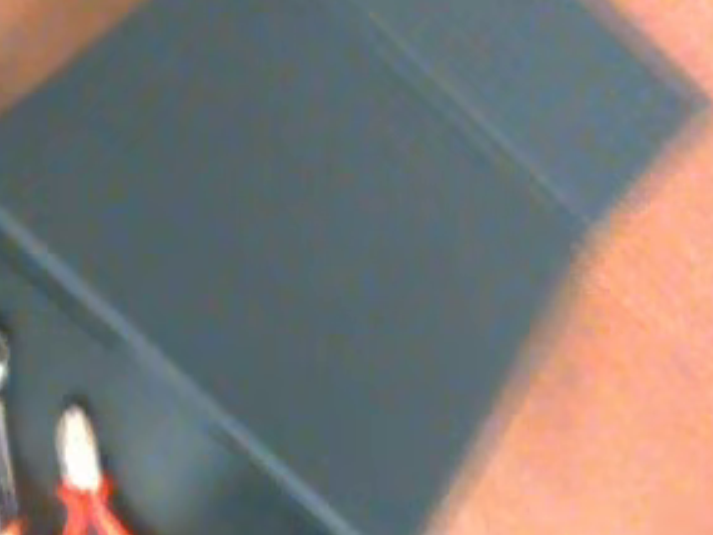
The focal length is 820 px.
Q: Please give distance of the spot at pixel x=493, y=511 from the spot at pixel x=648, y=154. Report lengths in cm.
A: Just about 17 centimeters.
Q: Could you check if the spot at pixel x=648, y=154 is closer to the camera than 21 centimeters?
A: No.
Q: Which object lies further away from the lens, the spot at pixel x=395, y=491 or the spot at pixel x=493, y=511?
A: The more distant is the spot at pixel x=493, y=511.
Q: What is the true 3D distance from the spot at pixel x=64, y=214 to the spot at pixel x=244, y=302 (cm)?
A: Looks like 7 centimeters.
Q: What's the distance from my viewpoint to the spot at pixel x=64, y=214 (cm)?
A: 25 centimeters.
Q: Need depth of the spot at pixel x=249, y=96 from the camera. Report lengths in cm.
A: Somewhere near 31 centimeters.
